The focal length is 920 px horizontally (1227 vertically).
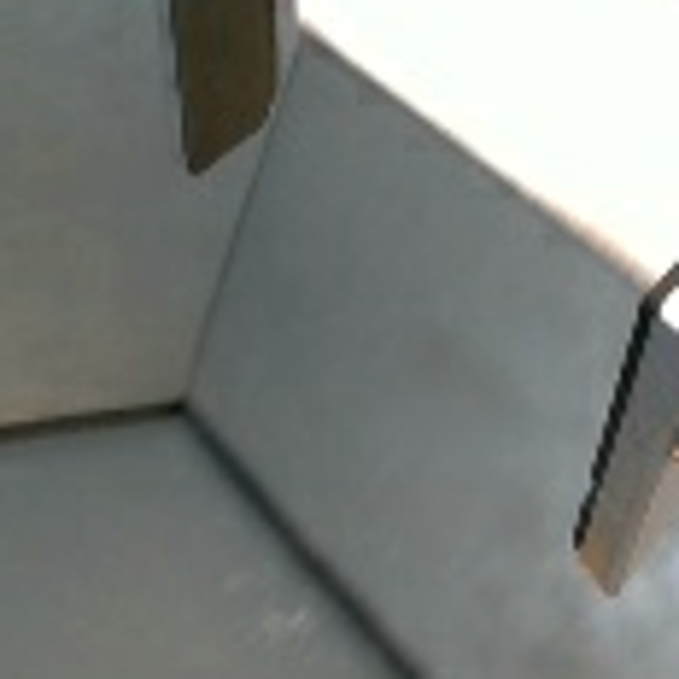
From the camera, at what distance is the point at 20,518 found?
40.9 centimetres

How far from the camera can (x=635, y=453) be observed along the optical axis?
4.51 inches

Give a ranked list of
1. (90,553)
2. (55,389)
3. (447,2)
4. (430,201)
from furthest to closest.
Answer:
(447,2), (430,201), (55,389), (90,553)

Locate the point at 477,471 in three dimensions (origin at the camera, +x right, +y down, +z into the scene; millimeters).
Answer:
(69, 50, 458)

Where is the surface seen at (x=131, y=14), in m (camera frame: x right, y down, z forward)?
(-0.118, -0.137, 0.538)

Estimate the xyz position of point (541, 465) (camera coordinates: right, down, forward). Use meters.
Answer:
(0.100, 0.047, 0.452)

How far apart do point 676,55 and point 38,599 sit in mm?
425

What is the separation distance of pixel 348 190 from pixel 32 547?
257 mm

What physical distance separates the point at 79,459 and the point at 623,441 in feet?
1.26

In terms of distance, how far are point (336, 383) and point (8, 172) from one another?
18.5 centimetres

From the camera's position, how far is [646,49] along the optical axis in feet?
1.86

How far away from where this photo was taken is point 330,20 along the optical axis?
0.72 metres

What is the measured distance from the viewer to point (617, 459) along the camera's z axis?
118 mm

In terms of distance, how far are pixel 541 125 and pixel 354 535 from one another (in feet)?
0.87

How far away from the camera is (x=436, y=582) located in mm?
435

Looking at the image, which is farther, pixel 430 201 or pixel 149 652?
pixel 430 201

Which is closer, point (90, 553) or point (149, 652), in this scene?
point (149, 652)

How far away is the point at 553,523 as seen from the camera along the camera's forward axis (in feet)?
1.43

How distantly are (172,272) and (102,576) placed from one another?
16.8 cm

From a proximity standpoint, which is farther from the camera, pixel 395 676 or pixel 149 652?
pixel 395 676

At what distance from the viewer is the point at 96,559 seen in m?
0.41

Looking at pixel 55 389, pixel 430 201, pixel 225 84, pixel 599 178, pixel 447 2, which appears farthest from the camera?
pixel 447 2

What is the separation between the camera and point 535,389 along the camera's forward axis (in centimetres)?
47.3
